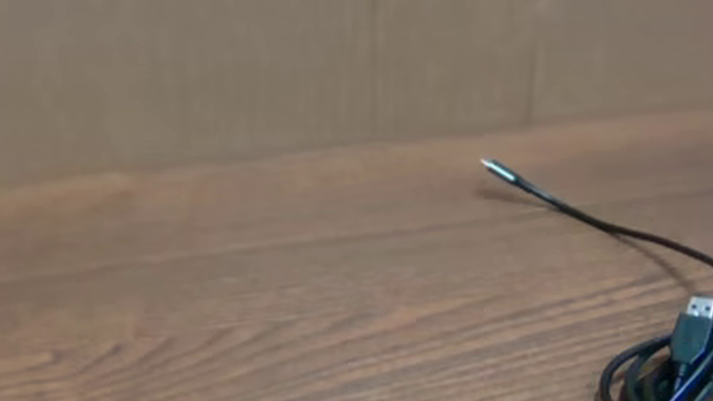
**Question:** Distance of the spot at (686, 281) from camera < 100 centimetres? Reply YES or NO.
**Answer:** YES

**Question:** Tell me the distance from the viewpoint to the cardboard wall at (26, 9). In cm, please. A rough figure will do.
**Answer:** Roughly 53 centimetres.

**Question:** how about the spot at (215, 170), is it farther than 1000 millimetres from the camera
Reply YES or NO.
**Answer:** NO

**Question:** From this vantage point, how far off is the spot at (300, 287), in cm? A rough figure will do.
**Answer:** It's 43 centimetres away.

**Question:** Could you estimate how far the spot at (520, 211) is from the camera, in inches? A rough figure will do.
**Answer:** It's roughly 20 inches from the lens.

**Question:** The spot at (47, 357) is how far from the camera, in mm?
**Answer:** Approximately 374 millimetres.

